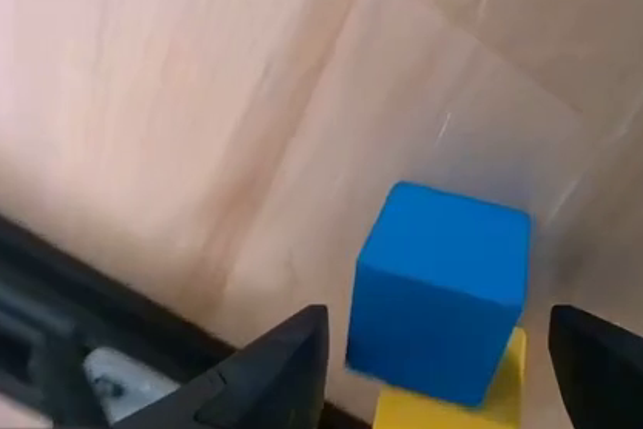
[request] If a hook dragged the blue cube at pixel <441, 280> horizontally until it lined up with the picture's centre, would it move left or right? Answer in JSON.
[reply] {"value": "left"}
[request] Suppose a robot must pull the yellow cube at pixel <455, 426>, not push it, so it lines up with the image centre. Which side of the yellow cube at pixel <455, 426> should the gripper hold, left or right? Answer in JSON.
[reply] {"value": "left"}
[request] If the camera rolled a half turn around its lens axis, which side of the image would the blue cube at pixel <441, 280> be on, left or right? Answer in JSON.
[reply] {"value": "left"}
